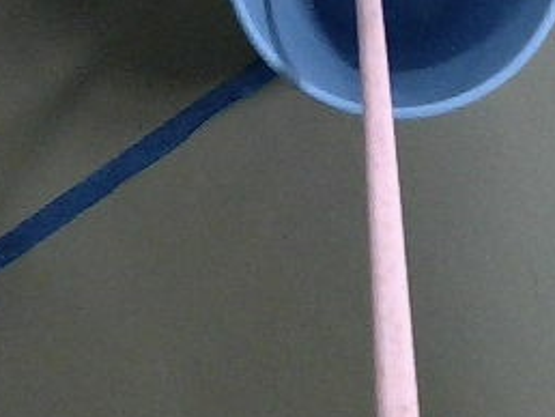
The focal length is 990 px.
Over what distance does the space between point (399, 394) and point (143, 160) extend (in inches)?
8.56

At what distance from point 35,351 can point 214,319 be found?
67mm

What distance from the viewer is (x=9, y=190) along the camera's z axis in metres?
0.36

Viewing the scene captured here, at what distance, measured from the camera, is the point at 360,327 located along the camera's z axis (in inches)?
14.20

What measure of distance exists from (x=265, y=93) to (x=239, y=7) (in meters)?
0.11

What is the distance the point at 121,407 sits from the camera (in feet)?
1.23

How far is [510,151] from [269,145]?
84 mm

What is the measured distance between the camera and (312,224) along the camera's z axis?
354 millimetres

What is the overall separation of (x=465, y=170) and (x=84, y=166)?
0.442 feet

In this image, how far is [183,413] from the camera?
374 millimetres

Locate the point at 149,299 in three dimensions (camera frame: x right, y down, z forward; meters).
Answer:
(-0.046, 0.033, 0.365)

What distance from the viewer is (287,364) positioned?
14.41 inches

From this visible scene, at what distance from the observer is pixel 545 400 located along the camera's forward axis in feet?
1.18

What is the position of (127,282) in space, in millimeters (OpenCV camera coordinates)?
(-54, 27, 365)

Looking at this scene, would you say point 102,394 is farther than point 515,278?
Yes

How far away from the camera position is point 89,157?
0.36 meters

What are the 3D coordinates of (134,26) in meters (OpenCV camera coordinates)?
(-0.050, -0.063, 0.345)

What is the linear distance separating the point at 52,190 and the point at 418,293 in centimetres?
13.6

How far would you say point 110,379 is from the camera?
1.224 feet
